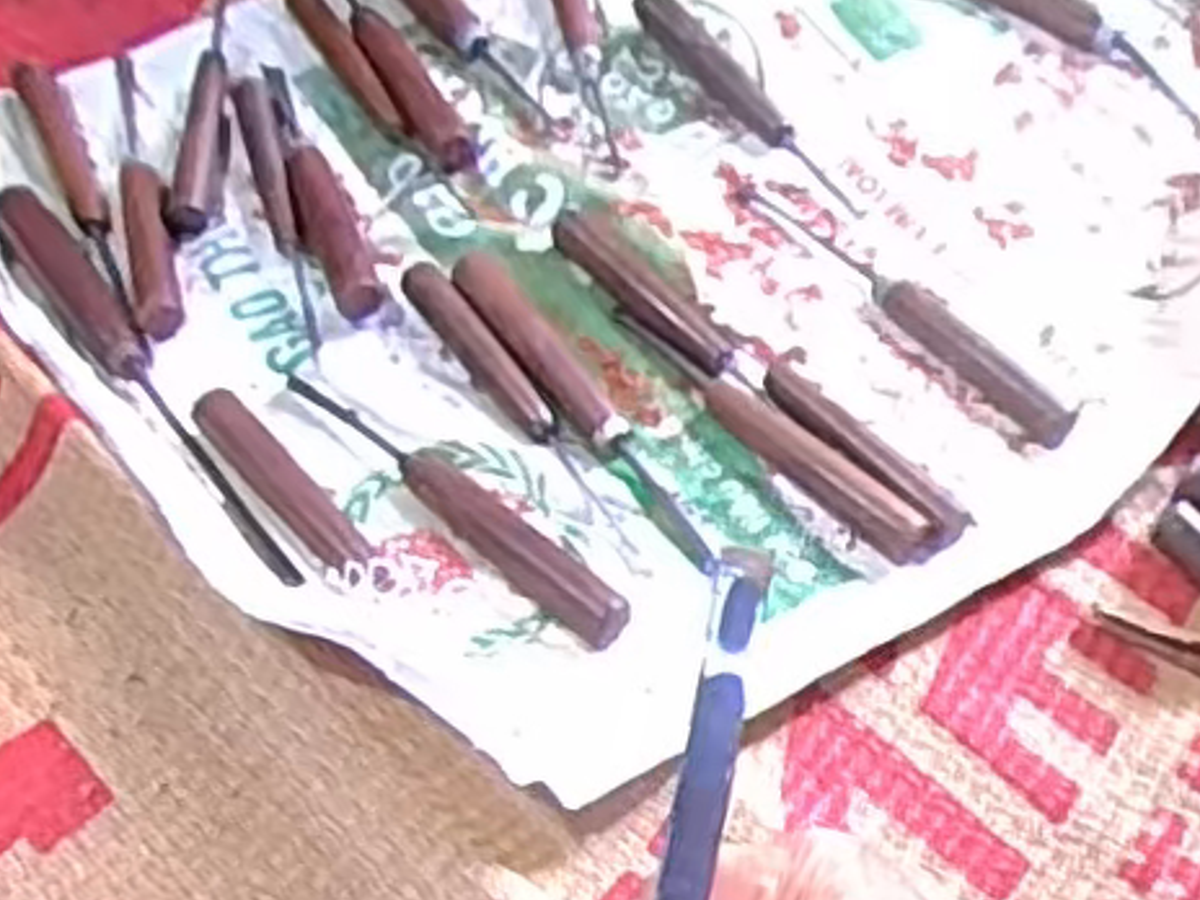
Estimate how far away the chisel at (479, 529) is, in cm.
65.2
